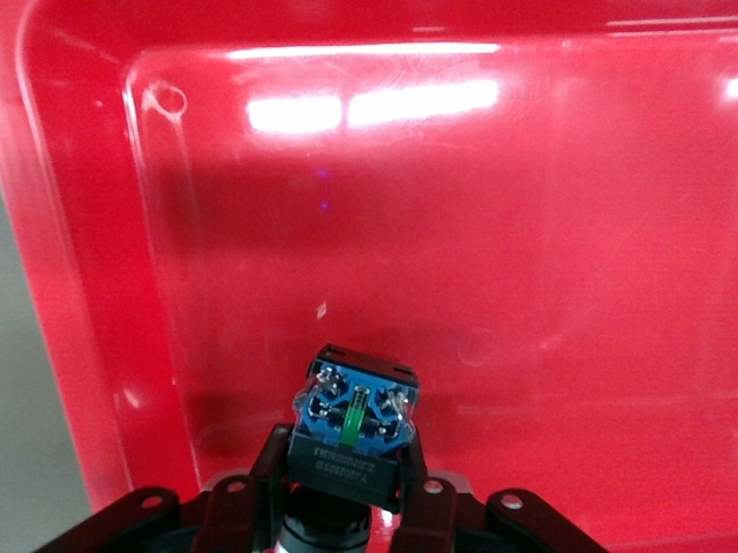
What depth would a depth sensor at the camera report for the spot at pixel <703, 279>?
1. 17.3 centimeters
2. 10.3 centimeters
1.

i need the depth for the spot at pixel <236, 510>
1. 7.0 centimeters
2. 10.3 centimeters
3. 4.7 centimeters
2.

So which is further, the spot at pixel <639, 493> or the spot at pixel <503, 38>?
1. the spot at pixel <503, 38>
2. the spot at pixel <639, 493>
2.

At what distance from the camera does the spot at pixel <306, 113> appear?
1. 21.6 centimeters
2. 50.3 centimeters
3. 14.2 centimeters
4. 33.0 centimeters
3.

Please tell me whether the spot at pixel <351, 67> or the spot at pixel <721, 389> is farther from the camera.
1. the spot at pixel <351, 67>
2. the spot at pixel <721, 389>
2.

